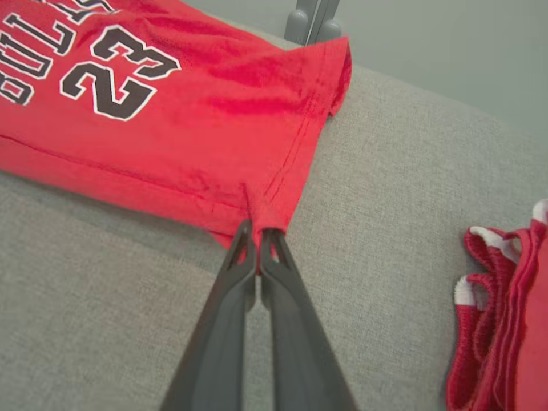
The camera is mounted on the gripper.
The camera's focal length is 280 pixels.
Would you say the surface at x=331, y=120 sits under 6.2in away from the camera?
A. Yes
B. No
B. No
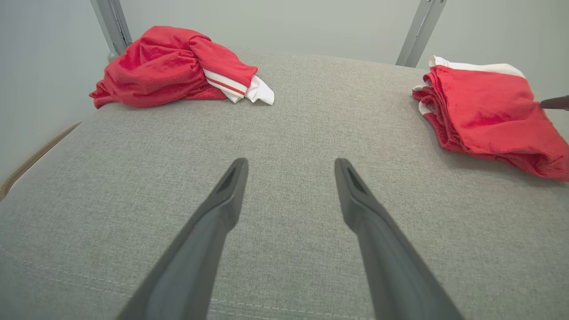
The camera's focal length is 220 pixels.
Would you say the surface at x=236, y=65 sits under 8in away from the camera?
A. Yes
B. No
B. No
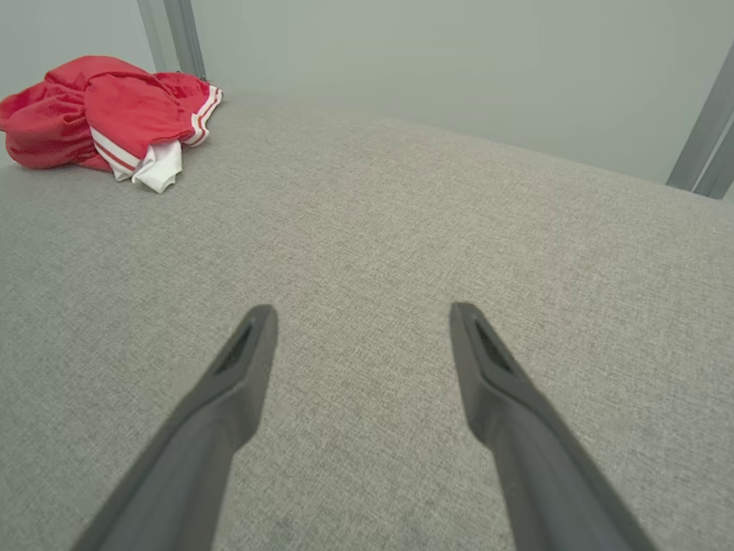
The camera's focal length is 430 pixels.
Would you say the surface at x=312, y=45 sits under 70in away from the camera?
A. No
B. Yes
B. Yes
